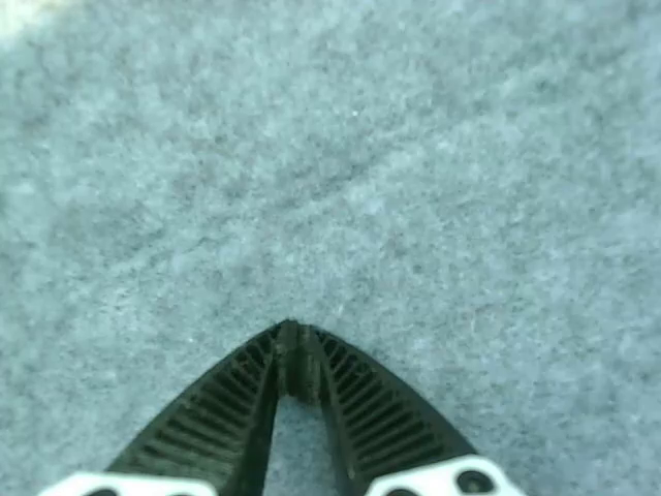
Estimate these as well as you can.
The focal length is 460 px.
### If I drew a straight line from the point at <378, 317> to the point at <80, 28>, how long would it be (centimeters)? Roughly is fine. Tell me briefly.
As the crow flies, the point at <378, 317> to the point at <80, 28> is 10 cm.

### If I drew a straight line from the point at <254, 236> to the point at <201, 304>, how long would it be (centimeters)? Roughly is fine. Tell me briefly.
As the crow flies, the point at <254, 236> to the point at <201, 304> is 2 cm.

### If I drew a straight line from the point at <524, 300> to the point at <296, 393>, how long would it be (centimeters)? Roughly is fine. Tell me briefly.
As the crow flies, the point at <524, 300> to the point at <296, 393> is 6 cm.

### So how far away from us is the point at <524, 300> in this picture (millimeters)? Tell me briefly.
From where the picture was taken, the point at <524, 300> is about 111 mm away.

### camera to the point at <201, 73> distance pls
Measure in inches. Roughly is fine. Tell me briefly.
From the lens, the point at <201, 73> is about 4 in away.

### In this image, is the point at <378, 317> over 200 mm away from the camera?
No.

